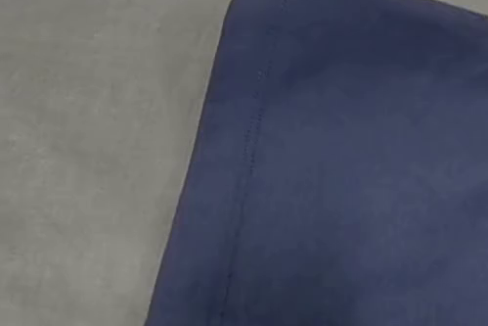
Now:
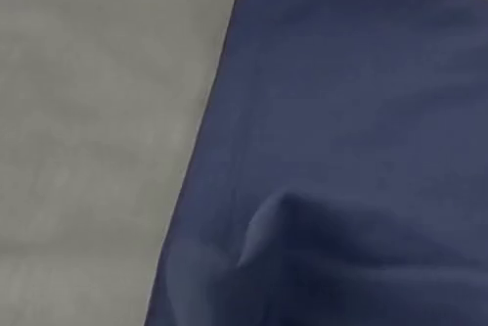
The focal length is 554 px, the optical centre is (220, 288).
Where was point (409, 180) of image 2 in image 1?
out of view
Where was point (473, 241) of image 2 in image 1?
out of view
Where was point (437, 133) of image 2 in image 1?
out of view
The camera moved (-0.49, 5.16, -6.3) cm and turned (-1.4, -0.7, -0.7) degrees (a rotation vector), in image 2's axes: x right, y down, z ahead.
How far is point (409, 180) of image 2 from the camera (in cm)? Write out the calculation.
Match in image 1: out of view, so can't triangulate
Estimated depth ≈ 20.5 cm
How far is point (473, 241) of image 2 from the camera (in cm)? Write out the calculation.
Match in image 1: out of view, so can't triangulate
Estimated depth ≈ 19.1 cm
